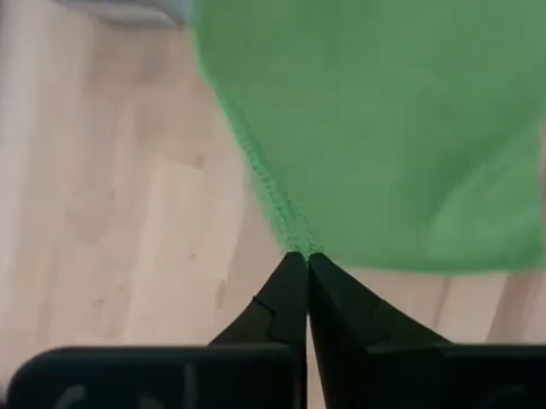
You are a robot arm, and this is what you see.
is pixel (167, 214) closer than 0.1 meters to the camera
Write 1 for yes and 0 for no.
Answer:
0
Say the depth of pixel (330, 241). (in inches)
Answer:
12.8 inches
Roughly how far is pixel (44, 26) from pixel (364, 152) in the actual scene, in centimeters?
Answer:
34.0 centimeters
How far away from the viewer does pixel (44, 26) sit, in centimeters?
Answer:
36.8 centimeters
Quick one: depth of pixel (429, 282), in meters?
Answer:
0.320 meters
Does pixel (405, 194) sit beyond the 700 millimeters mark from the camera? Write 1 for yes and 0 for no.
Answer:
0
